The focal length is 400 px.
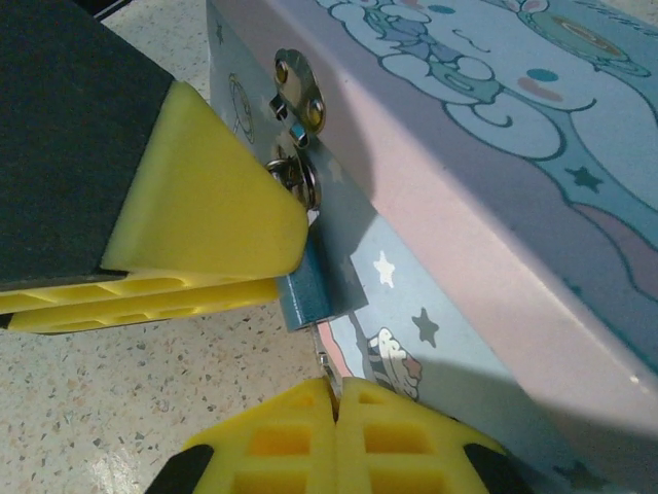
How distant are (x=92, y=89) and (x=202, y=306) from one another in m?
0.05

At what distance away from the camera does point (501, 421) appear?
6.3cm

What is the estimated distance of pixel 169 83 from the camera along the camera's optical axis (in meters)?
0.07

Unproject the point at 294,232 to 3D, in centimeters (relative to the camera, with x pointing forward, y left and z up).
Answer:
(8.6, 0.8, 0.4)

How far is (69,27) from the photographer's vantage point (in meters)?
0.07

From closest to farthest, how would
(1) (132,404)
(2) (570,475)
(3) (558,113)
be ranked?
(2) (570,475) → (3) (558,113) → (1) (132,404)

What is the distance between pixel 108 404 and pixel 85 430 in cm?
1.2

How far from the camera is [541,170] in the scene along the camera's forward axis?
61 mm

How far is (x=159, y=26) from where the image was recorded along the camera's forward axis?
32.3cm

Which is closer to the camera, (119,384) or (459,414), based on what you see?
(459,414)

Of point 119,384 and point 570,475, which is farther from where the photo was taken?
point 119,384

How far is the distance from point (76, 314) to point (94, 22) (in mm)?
60

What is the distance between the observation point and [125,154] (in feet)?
0.21

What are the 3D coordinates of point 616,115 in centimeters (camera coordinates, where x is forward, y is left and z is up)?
(7.8, -5.6, 2.7)

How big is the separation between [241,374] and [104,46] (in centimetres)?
12.9

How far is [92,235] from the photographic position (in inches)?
2.32

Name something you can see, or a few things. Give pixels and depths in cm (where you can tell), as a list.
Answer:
- hasp (297, 95): 7.8 cm
- key (329, 369)
- padlock (305, 293): 8.9 cm

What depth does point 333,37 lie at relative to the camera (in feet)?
0.24
